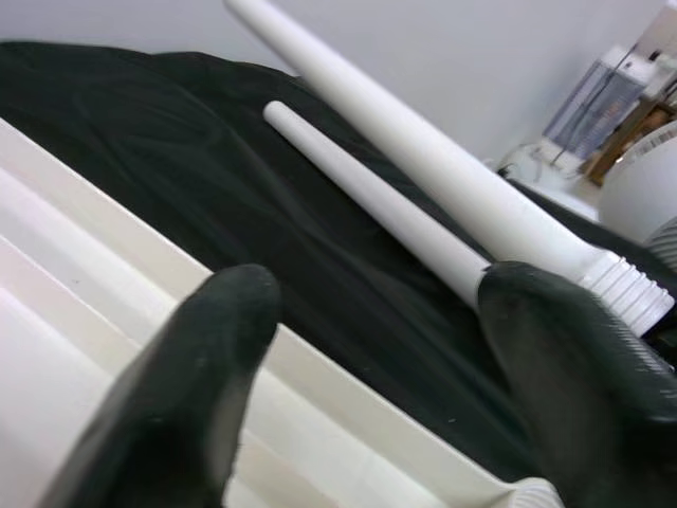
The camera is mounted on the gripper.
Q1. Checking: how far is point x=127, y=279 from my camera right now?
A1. About 22.3 centimeters.

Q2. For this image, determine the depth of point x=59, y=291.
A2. About 19.8 centimeters.

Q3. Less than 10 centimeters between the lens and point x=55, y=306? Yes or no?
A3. No.

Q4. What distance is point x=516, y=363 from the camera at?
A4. About 8.1 centimeters.

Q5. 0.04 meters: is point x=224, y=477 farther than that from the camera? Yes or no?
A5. Yes.

